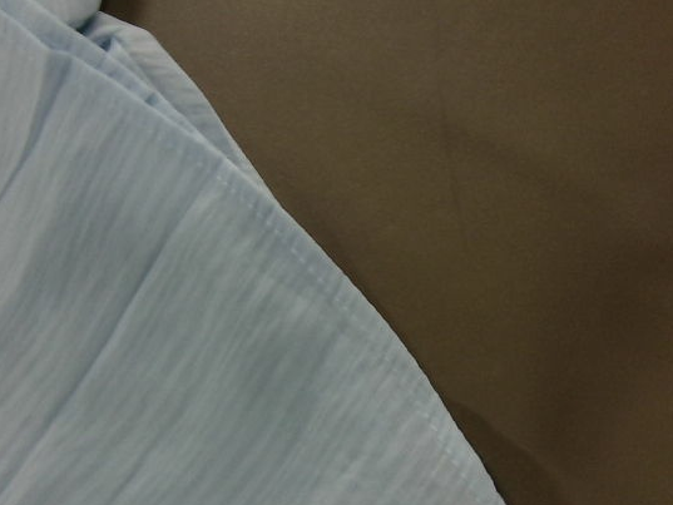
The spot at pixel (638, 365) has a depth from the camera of 15.7 centimeters.
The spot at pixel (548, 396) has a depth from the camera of 16.1 centimeters.
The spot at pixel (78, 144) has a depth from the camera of 17.7 centimeters.
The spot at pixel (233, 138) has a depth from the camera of 17.7 centimeters.
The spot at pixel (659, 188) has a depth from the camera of 15.5 centimeters.
